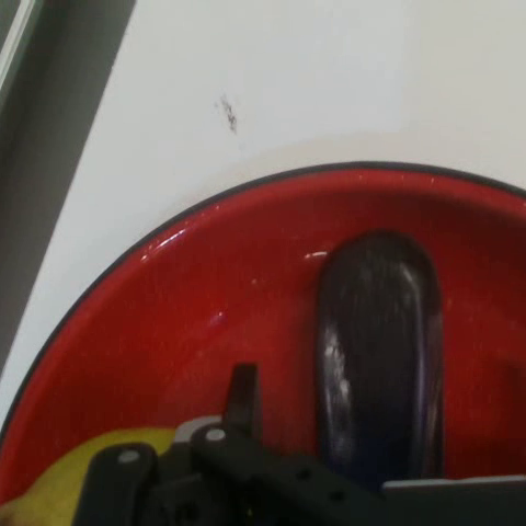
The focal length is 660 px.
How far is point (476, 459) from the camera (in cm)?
21.5
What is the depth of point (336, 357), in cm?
21.3
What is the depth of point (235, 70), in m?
0.274
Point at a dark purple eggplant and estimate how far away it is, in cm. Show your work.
Location: (379, 341)
Edges: (379, 231), (379, 486)
Size in the image = 486 − 231 = 255 px
True size ≈ 8.0 cm
Depth = focal length × true size ÷ size in the image = 660 × 8.0 ÷ 255 = 20.7 cm
